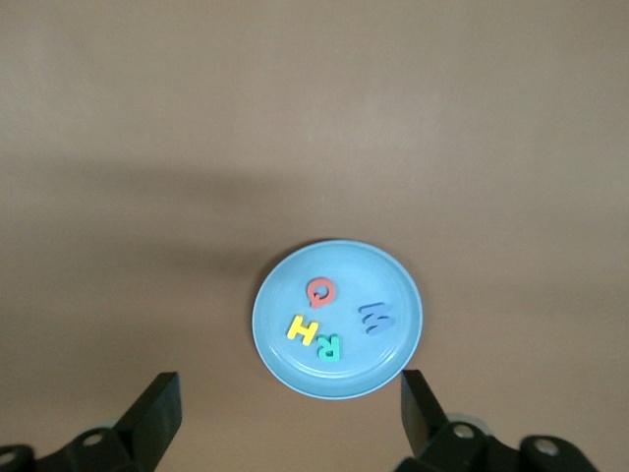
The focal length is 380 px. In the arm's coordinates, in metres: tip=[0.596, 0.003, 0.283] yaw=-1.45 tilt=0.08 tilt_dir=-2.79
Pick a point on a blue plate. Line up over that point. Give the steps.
Blue plate: pixel (337, 309)
Spot straight below the gripper: (300, 242)
Error right in the picture ≈ 0.042 m
Error up in the picture ≈ -0.082 m
Picture right, in the arm's axes = (cos(yaw), sin(yaw)) = (cos(-1.45), sin(-1.45)) = (0.121, -0.993)
Picture up, in the arm's axes = (-sin(yaw), cos(yaw)) = (0.993, 0.121)
Move = error right · picture right + error up · picture up = 0.042 · (0.121, -0.993) + (-0.082) · (0.993, 0.121) = (-0.076, -0.052) m
New position = tip + move = (0.596, 0.003) + (-0.076, -0.052) = (0.520, -0.049) m
Length of the move = √((-0.076)² + (-0.052)²) = 0.092 m
Lined up before the move (within 0.02 m)? 0.092 ≥ 0.02, so no
